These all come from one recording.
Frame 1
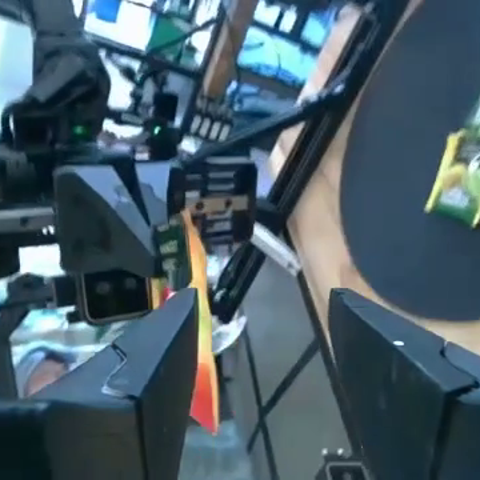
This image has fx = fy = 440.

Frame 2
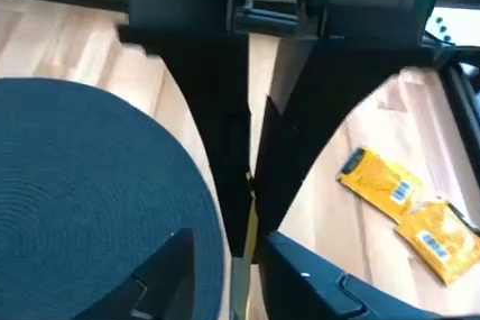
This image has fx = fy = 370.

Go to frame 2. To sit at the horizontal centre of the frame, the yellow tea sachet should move left.
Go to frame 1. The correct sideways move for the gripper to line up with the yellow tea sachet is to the right.
